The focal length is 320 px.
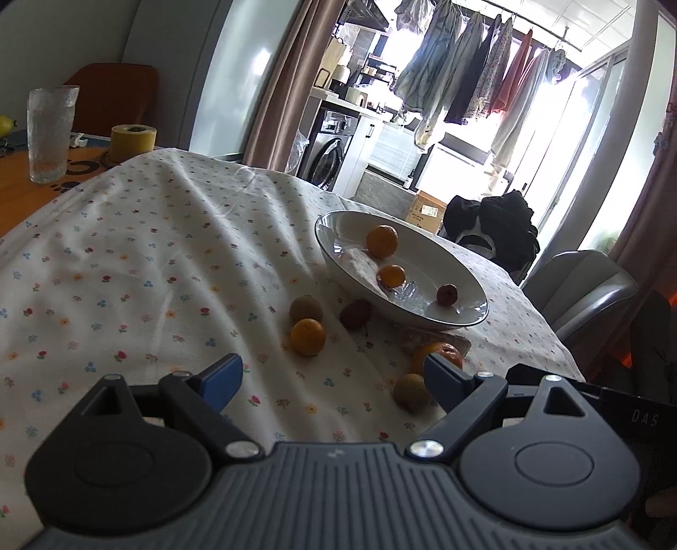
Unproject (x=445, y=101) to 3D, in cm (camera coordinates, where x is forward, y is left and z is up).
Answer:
(173.5, -74.2, 119.8)

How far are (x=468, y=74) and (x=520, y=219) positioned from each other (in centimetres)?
121.6

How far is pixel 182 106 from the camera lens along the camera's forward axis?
0.79m

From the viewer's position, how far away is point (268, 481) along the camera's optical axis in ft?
0.16

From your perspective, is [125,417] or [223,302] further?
[223,302]

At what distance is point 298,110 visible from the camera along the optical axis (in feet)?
3.85

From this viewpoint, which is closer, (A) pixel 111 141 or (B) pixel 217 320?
(B) pixel 217 320

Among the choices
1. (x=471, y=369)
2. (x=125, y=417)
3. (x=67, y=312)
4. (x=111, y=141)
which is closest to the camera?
(x=125, y=417)

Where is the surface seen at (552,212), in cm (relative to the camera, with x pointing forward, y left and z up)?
(131.2, -113.3, 36.5)

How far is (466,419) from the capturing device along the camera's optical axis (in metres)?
0.07

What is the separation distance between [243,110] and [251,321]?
1.05 metres

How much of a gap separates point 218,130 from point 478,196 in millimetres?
1760

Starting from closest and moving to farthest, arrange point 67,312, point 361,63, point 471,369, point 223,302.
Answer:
point 67,312 < point 223,302 < point 471,369 < point 361,63

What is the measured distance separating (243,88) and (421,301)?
3.282 ft

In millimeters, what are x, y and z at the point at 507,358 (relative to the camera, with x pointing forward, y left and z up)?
(306, -194, -85)

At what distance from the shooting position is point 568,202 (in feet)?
3.79

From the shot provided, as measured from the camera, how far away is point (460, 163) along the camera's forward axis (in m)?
2.45

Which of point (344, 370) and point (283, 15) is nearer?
point (344, 370)

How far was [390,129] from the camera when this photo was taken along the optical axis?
2570mm

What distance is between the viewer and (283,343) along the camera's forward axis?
213mm

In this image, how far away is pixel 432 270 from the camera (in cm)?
38.2

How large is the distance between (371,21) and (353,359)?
94.21 inches

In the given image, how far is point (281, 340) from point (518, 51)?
241.8 cm
